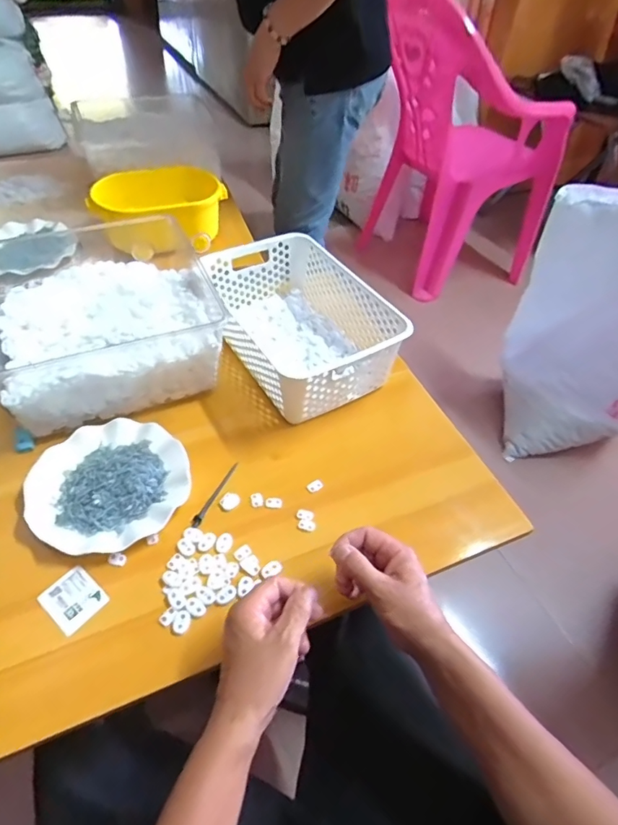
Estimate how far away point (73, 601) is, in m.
0.505
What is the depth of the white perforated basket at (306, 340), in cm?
74.3
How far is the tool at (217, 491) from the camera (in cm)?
59.8
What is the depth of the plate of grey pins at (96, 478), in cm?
58.8
